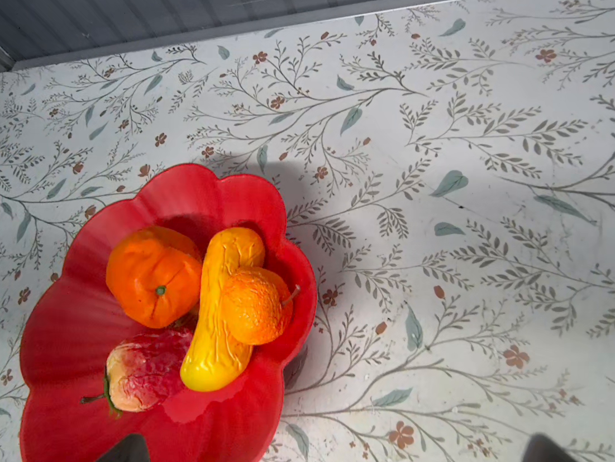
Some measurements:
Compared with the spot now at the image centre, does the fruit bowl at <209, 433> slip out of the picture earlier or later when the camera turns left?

Later.

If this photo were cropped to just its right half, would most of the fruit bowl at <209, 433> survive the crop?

No.

